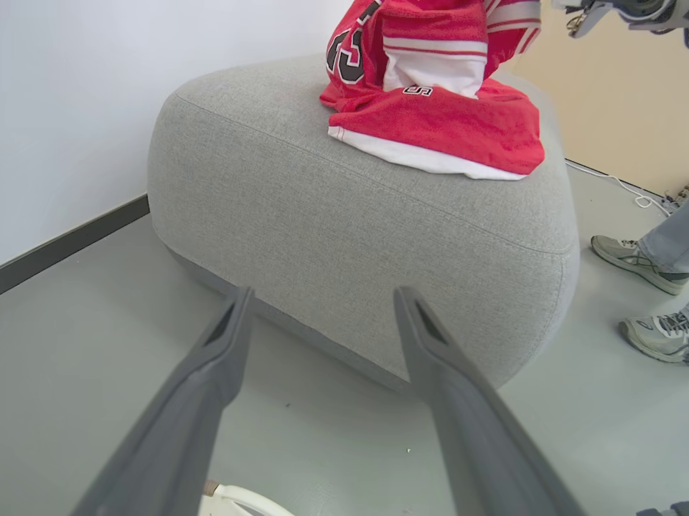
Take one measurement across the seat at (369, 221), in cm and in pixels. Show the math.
Real span: about 50.8 cm
Opposite edges: (148, 165), (578, 274)
Span in pixels = sqrt((578 - 148)^2 + (274 - 165)^2) = 444 px
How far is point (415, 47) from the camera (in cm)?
31.9
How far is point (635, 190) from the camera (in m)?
1.532
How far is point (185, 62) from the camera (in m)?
0.640
